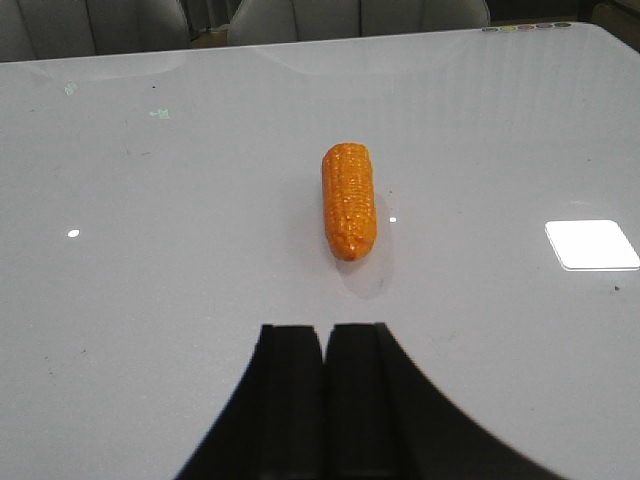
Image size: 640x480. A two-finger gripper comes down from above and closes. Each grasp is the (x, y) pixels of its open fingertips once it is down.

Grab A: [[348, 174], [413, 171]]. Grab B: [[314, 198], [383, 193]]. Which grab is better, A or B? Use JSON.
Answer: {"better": "B", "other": "finger_hits_object"}

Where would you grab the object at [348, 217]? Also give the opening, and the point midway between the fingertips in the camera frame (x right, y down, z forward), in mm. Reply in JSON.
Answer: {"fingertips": [[312, 215], [386, 211]], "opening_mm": 60, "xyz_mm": [26, -12, 395]}

